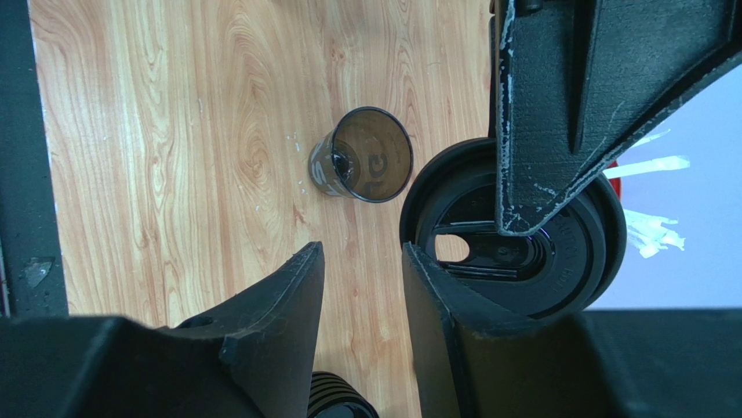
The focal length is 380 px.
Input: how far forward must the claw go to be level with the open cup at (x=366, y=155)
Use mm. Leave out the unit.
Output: 230
